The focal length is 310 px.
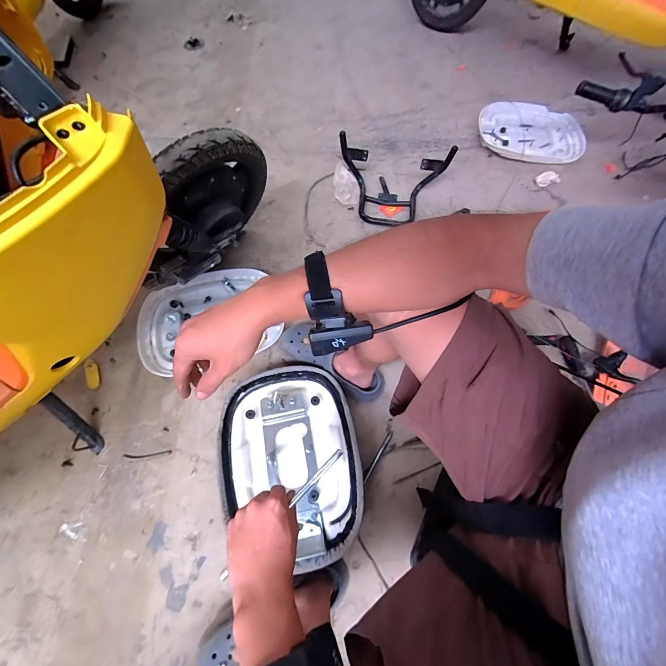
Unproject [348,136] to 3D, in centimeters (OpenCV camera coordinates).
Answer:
(5.8, -71.9, 112.8)

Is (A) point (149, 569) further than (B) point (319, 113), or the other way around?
(B) point (319, 113)

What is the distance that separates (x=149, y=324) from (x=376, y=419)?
619 mm

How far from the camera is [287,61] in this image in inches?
48.84

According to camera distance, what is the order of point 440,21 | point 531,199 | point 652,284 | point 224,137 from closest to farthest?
point 652,284 → point 224,137 → point 531,199 → point 440,21

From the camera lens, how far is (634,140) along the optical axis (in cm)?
109.9

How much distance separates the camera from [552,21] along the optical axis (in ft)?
4.917

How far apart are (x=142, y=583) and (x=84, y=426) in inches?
13.31

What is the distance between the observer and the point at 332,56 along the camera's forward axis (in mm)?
1251

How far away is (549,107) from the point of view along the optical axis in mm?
1229

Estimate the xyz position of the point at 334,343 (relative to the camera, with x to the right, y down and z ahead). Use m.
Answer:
(0.001, 0.012, 0.332)

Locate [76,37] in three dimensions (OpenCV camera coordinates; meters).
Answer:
(-1.081, -1.242, 1.298)

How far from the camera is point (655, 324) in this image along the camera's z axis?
0.220 meters

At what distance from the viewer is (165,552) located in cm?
61.6

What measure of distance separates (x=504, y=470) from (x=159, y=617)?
26.70 inches

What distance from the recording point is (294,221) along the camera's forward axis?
3.152 ft

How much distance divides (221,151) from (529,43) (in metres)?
1.949

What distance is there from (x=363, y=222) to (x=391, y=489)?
731 mm

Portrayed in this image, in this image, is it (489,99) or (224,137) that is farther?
(489,99)

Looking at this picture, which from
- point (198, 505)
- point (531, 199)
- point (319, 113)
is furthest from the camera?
point (319, 113)

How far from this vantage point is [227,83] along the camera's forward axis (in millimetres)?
1246

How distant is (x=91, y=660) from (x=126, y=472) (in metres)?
0.307
